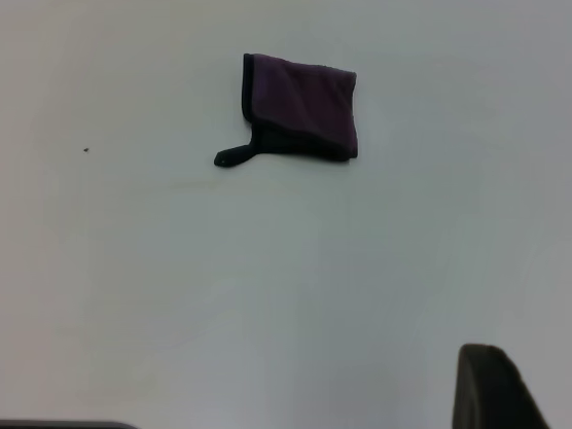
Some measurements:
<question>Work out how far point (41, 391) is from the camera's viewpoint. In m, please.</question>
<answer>approximately 0.463 meters</answer>
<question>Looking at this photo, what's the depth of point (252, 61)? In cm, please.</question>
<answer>approximately 61.6 centimeters</answer>
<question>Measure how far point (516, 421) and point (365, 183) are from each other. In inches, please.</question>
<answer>approximately 19.0 inches</answer>
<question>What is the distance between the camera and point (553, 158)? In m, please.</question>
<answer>approximately 0.595 meters</answer>
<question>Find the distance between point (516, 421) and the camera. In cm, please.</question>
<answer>approximately 9.3 centimeters</answer>
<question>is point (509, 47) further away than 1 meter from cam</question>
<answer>no</answer>
